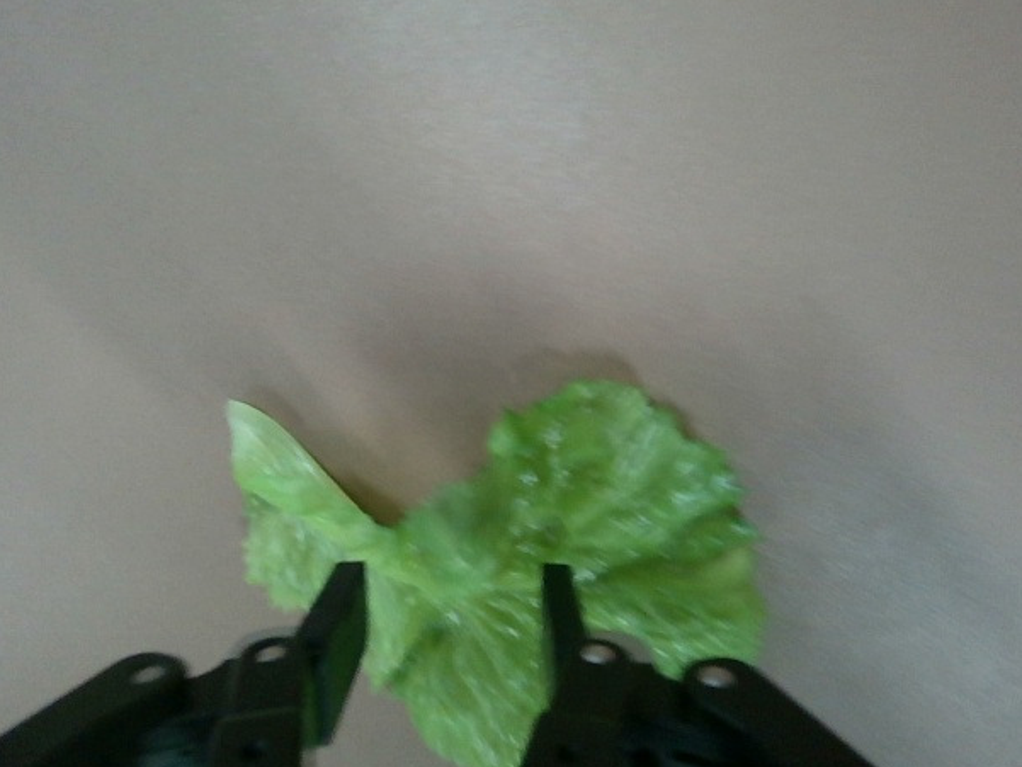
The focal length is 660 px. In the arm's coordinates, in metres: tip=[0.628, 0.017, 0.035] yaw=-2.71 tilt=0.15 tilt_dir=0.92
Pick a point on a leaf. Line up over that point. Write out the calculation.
Leaf: at (514, 556)
Going straight down, the gripper lands at: (469, 571)
Offset right in the picture ≈ 0.012 m
Offset up in the picture ≈ 0.003 m
Picture right, in the arm's axes = (cos(yaw), sin(yaw)) = (cos(-2.71), sin(-2.71)) = (-0.908, -0.418)
Picture up, in the arm's axes = (-sin(yaw), cos(yaw)) = (0.418, -0.908)
Move = offset right × picture right + offset up × picture up = 0.012 × (-0.908, -0.418) + 0.003 × (0.418, -0.908) = (-0.010, -0.008) m
New position = tip + move = (0.628, 0.017) + (-0.010, -0.008) = (0.618, 0.009) m
Length of the move = √((-0.010)² + (-0.008)²) = 0.013 m
Lined up already (within 0.02 m)? 0.013 < 0.02, so yes
